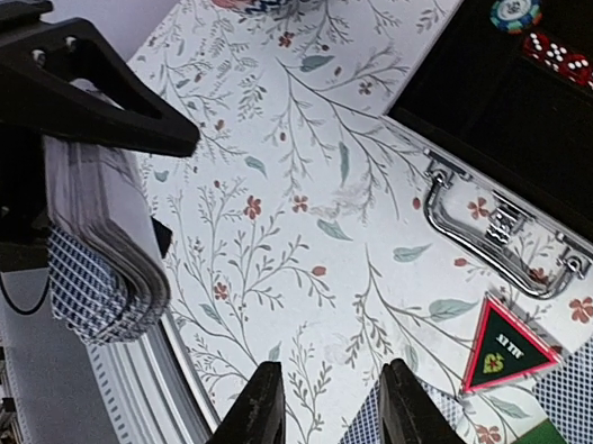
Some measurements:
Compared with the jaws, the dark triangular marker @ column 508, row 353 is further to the right in the image.
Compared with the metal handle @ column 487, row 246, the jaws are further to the left in the image.
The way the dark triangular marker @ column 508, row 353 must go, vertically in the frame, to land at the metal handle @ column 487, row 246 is up.
